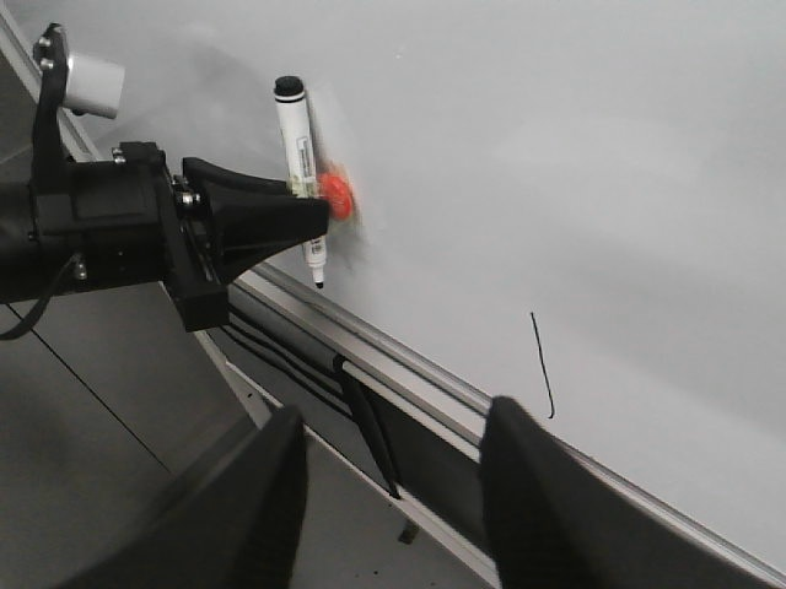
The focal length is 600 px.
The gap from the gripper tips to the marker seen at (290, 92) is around two hundred thirty-three millimetres.
